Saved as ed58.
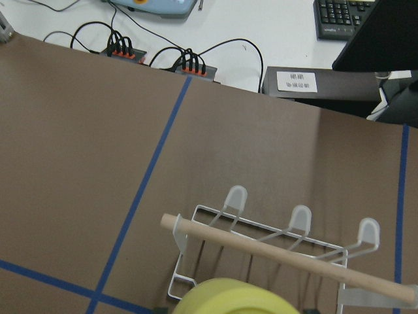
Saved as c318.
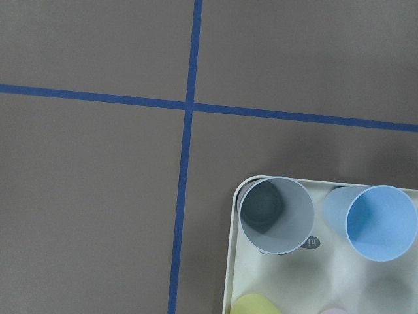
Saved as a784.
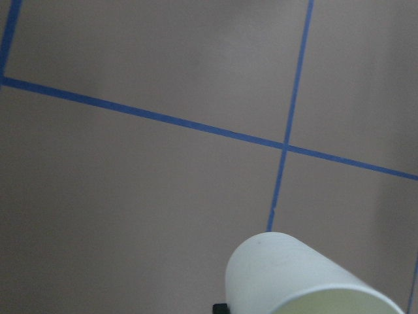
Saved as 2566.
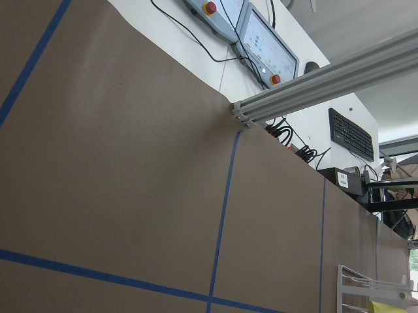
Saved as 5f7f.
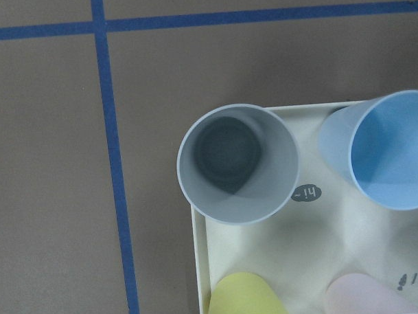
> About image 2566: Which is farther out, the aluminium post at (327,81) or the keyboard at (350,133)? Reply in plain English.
The keyboard, it's more distant.
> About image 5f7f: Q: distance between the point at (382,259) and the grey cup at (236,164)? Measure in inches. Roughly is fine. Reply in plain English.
Best guess: 7 in.
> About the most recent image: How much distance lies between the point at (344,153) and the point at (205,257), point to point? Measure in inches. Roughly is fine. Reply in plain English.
approx 6 in
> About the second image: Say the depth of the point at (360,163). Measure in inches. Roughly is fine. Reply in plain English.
It's roughly 15 in from the lens.
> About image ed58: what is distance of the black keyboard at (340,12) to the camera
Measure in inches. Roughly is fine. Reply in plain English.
Somewhere near 31 in.
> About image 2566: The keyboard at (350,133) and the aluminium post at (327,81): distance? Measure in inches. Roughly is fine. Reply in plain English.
Around 38 in, point to point.
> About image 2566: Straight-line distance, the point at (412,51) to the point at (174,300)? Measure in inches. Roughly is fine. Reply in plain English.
20 in or so.
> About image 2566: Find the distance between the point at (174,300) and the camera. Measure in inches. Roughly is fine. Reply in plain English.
Roughly 19 in from the viewpoint.
